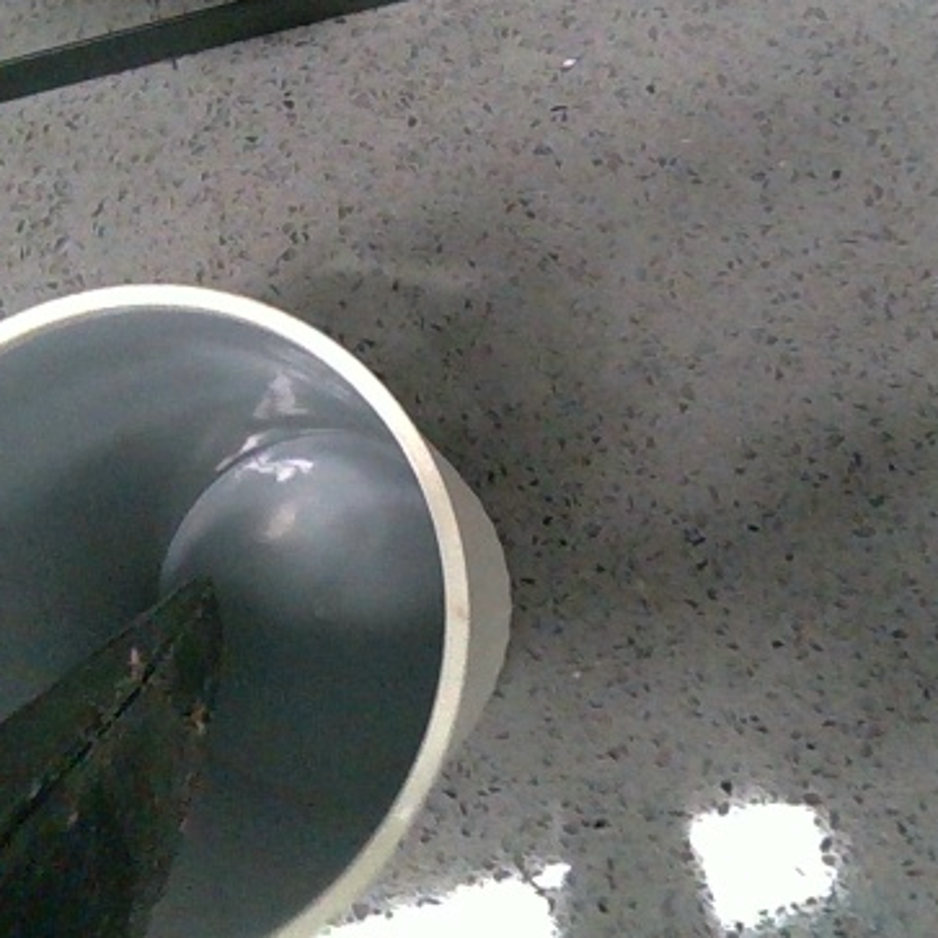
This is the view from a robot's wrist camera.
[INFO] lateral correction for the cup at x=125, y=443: left
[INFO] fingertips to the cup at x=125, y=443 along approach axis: 6 centimeters
